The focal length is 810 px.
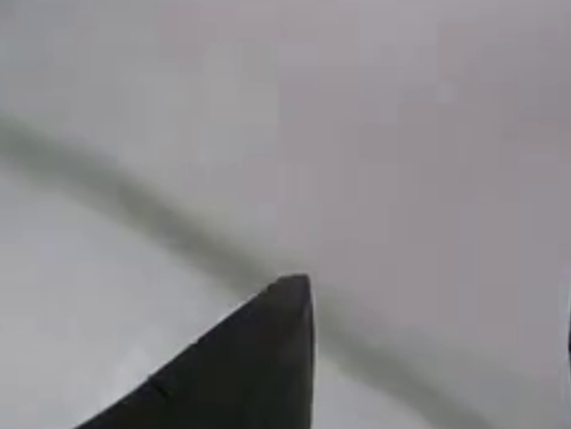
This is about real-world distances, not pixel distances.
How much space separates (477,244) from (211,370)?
17.0 cm

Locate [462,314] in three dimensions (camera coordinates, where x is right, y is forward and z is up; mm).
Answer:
(54, 244, -31)

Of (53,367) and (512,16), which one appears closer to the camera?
(512,16)

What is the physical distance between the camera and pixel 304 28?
0.24m

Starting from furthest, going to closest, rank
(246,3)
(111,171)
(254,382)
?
(111,171) > (246,3) > (254,382)

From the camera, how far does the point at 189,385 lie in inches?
2.97

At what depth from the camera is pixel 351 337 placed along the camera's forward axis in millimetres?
263

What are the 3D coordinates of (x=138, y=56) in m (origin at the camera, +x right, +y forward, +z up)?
(-0.047, 0.267, 0.051)

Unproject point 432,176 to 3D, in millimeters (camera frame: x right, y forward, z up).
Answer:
(44, 236, 11)

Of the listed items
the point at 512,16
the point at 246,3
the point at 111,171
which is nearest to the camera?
the point at 512,16

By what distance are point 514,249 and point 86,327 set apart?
0.534 ft

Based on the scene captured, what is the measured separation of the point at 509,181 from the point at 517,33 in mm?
42

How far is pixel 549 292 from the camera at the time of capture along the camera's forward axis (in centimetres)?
23.0

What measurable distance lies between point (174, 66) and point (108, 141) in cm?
3.8

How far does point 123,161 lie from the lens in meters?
0.28

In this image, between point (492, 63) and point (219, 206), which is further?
point (219, 206)

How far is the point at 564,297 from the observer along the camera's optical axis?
22.9 cm

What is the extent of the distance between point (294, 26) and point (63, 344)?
155 mm

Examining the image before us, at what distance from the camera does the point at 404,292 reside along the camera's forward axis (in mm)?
250

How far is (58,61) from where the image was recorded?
28.1 cm

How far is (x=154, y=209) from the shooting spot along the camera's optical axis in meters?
0.28

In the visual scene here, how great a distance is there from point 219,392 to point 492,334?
183 millimetres
